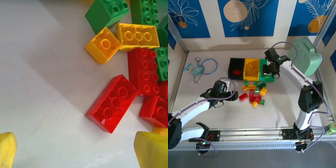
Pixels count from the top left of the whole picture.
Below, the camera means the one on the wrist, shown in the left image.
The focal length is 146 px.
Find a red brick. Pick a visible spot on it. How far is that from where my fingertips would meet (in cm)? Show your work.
Where the fingertips would meet: at (74, 139), depth ≈ 9.4 cm
Red brick: at (113, 103), depth ≈ 16.9 cm
Forward = object depth − fingertip depth = 16.9 − 9.4 = 7.5 cm
Right of the fingertips ≈ 4.6 cm
Down from the fingertips ≈ -1.4 cm
Distance = √(forward² + right² + down²) = √(7.5² + 4.6² + (-1.4)²) = 8.9 cm
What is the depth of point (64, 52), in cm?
17.9
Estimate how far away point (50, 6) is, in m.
0.183
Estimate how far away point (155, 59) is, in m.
0.204
